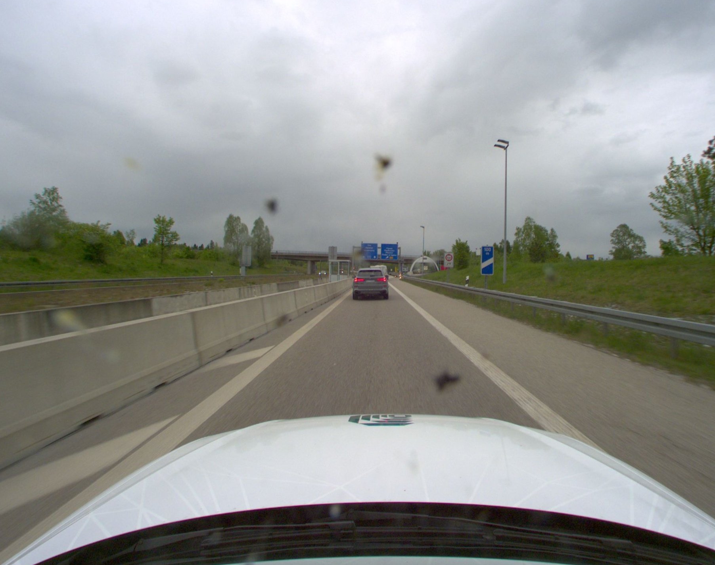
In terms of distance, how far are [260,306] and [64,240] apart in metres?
49.0

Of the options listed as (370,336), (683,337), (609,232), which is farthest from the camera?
(609,232)

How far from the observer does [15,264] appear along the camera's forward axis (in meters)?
30.8

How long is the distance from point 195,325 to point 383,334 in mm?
4299

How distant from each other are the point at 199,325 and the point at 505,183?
25.8 m

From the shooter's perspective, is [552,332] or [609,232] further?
[609,232]

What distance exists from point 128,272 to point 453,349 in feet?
139

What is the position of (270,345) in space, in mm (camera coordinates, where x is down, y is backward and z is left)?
(1278, -8166, 1786)

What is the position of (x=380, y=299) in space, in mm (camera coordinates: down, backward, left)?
(889, -21028, -1311)

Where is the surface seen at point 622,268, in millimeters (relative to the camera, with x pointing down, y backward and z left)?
(-692, -18861, -13441)

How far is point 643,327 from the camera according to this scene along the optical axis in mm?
6770

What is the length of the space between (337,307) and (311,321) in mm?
4739

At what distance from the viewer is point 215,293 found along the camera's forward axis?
50.9ft

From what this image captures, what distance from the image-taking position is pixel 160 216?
53335mm

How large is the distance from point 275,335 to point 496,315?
7.61 metres

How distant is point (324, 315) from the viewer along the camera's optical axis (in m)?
13.8

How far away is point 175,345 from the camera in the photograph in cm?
586

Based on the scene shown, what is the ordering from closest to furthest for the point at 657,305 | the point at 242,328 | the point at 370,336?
the point at 242,328, the point at 370,336, the point at 657,305

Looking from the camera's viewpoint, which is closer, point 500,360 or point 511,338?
point 500,360

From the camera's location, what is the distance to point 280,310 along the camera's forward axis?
451 inches

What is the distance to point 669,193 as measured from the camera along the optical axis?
2256cm

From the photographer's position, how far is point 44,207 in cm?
4535

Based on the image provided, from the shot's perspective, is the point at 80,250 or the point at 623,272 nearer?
the point at 623,272
